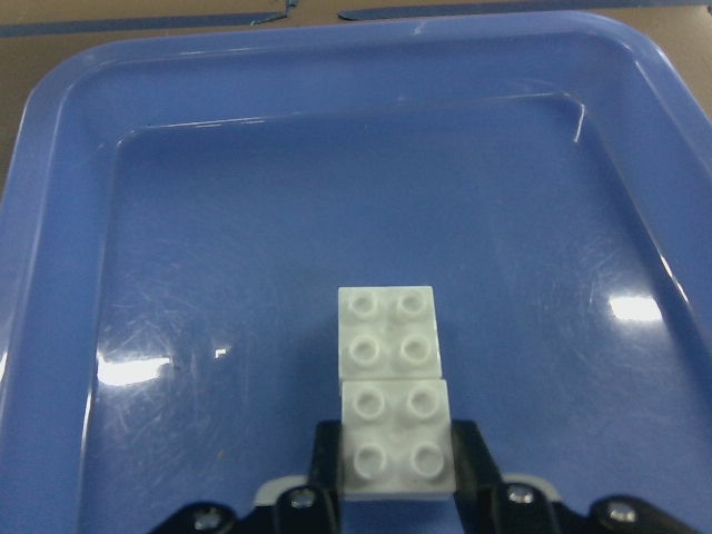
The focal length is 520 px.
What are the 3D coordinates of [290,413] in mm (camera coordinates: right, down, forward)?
(-22, 49, 172)

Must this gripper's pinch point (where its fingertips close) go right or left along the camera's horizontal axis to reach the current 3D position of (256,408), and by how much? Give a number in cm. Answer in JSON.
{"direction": "left", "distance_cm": 4.6}

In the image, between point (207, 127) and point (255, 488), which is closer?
point (255, 488)

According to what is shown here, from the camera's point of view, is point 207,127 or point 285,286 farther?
point 207,127

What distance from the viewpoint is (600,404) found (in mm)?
176

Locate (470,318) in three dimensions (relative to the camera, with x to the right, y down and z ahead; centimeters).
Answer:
(4.1, 1.9, 19.1)

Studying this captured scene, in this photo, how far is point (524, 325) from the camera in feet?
0.624

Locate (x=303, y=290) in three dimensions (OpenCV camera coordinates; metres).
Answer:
(-0.021, 0.009, 0.195)

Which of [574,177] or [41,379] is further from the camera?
[574,177]

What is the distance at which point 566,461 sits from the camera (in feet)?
0.546

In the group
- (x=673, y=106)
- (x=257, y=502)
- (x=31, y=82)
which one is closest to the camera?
(x=257, y=502)

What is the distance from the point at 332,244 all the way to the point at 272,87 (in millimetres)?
79

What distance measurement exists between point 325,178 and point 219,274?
6.1 cm

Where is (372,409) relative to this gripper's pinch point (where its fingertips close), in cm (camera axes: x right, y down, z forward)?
(-0.8, -1.6, -0.8)

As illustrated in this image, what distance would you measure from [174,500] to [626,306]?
0.171 m

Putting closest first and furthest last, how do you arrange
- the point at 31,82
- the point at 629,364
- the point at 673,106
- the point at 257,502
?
the point at 257,502
the point at 629,364
the point at 673,106
the point at 31,82

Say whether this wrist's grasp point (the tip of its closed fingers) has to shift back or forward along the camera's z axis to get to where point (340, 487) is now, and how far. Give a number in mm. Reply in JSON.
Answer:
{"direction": "back", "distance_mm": 25}

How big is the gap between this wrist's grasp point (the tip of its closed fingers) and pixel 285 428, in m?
0.037

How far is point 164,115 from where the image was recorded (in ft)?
0.756

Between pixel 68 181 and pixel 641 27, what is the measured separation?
298 mm

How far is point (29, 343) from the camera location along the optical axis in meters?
0.157

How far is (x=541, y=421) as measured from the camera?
0.173 meters

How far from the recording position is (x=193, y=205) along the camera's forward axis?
0.214 meters

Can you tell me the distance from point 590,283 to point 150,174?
18.5cm

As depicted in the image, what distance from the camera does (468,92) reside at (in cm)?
24.6

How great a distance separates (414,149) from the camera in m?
0.232

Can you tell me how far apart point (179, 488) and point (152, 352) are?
48 millimetres
